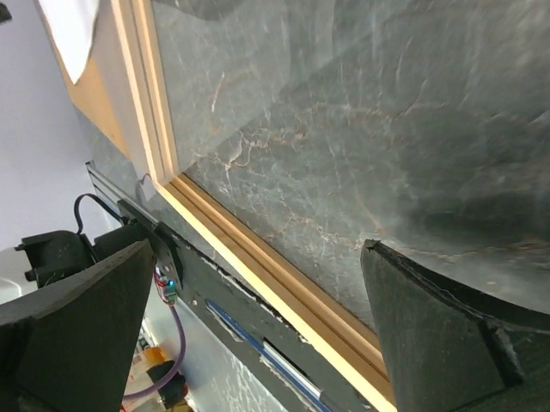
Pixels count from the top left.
distance camera to the point at 116,55: 33 cm
the point at 163,169 camera distance: 32 cm
excess range of the point at 217,364 relative to the point at 314,242: 27 cm
depth order the point at 357,266 vs the point at 432,267 - farther: the point at 357,266
